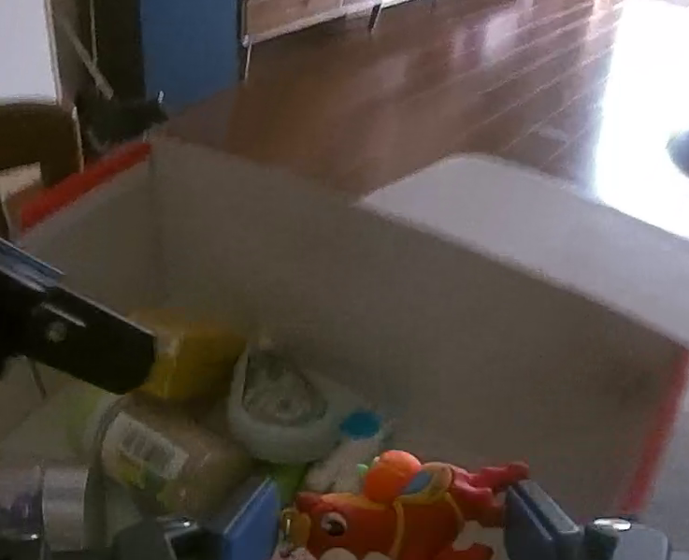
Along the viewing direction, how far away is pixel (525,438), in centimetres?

Approximately 30.8cm.

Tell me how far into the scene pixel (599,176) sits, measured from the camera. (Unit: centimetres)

Approximately 221.0cm.

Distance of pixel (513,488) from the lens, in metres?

Approximately 0.131m.

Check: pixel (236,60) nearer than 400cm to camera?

Yep.

